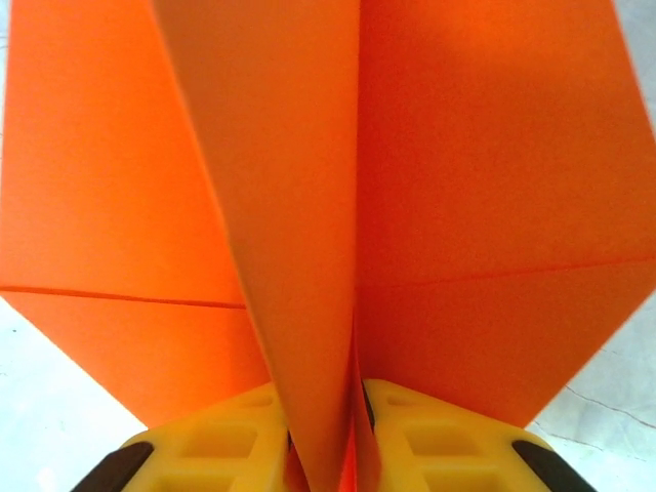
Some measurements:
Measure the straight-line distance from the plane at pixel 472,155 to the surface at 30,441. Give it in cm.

15.2 centimetres

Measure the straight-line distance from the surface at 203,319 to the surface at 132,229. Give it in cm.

2.8 centimetres

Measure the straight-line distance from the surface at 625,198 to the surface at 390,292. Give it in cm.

4.9 centimetres

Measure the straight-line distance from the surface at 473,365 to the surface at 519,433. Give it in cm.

2.6 centimetres

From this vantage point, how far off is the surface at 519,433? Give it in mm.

66 millimetres

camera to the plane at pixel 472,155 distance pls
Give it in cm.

7.9 centimetres

